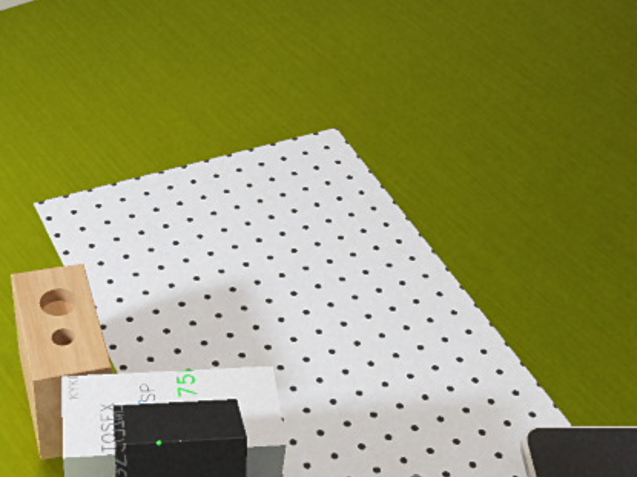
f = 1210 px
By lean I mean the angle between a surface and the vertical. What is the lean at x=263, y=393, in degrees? 90
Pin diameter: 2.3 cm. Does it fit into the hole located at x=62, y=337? no
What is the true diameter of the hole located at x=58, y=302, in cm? 1.8
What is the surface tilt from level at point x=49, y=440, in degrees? 90
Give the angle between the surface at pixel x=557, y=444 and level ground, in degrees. 0
